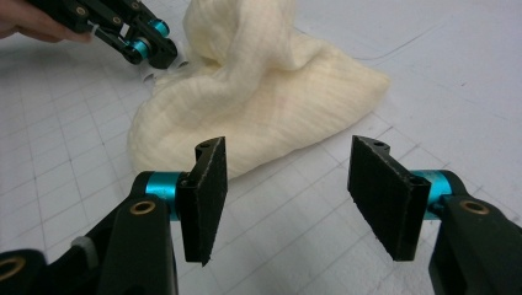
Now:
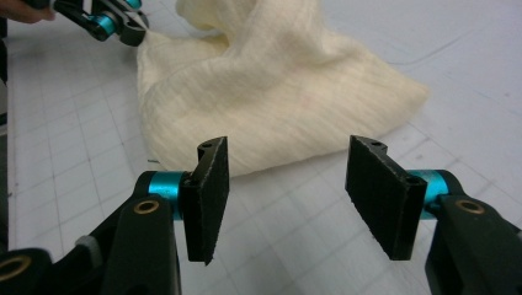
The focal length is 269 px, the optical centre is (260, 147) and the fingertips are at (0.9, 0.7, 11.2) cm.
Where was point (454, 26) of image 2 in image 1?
[419, 22]
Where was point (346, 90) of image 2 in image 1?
[316, 87]
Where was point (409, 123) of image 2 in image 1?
[374, 113]
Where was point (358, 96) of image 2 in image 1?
[328, 91]
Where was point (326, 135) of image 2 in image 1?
[304, 132]
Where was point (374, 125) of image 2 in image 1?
[346, 117]
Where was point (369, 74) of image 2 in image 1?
[335, 69]
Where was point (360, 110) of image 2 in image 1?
[331, 104]
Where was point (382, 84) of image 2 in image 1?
[348, 77]
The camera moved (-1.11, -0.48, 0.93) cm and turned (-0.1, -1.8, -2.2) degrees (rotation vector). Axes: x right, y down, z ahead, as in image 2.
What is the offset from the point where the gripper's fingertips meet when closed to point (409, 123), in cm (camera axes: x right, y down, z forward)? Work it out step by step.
Match in image 1: (374, 113)
Lens distortion: small
Corrected for the turn = (374, 113) rotated by (0.1, 1.8, 2.2) degrees = (385, 117)
Shift in x = 385 - 409 = -24 px
Pixels from centre = 385 - 260 = 125 px
Depth = (focal length · move right - pixels from centre · move ahead) / shift = (269 · (-1.11) - 125 · 0.93) / (-24) = (-298.59 - 116.25) / (-24) = -414.84 / (-24) = 17.3 cm
Right of the camera = (x - centre x) · depth / focal length = (409 - 260) · 17.3 / 269 = 9.6 cm
Down from the camera = (y - centre y) · depth / focal length = (123 - 147) · 17.3 / 269 = -1.5 cm
Offset = (right, down, depth) - fingertips = (9.6, -1.5, 17.3) - (0.9, 0.7, 11.2) = (8.7, -2.2, 6.1) cm
Between the fingers? no
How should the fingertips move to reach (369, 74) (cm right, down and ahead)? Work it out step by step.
Match in image 1: (335, 69)
Lens distortion: small
Corrected for the turn = (335, 69) rotated by (0.1, 1.8, 2.2) degrees = (347, 71)
Shift in x = 347 - 369 = -22 px
Pixels from centre = 347 - 260 = 87 px
Depth = (focal length · move right - pixels from centre · move ahead) / shift = (269 · (-1.11) - 87 · 0.93) / (-22) = (-298.59 - 80.91) / (-22) = -379.5 / (-22) = 17.2 cm
Right of the camera = (x - centre x) · depth / focal length = (369 - 260) · 17.2 / 269 = 7.0 cm
Down from the camera = (y - centre y) · depth / focal length = (74 - 147) · 17.2 / 269 = -4.7 cm
Offset = (right, down, depth) - fingertips = (7.0, -4.7, 17.2) - (0.9, 0.7, 11.2) = (6.1, -5.4, 6.0) cm
Between the fingers? no
